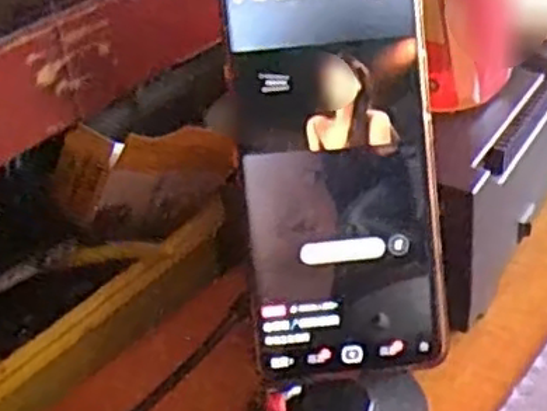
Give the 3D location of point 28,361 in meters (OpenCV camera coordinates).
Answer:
(-0.120, 0.077, 0.432)

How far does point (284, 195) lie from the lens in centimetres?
32.4

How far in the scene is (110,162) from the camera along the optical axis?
46.1cm

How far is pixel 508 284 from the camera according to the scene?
44.4 cm

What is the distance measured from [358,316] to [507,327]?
0.119 meters

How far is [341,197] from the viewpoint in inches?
12.86

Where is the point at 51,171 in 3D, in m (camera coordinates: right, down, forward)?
(-0.118, -0.019, 0.459)

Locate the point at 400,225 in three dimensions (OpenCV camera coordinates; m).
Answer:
(0.050, 0.008, 0.327)

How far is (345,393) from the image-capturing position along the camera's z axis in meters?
0.390

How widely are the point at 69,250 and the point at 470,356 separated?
229 mm

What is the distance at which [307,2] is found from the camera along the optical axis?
31.6 centimetres

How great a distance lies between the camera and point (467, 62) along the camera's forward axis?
0.411 m

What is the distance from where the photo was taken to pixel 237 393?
397 millimetres

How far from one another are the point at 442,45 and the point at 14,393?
0.886ft

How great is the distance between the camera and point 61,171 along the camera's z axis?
1.520ft

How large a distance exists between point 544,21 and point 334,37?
0.705 feet
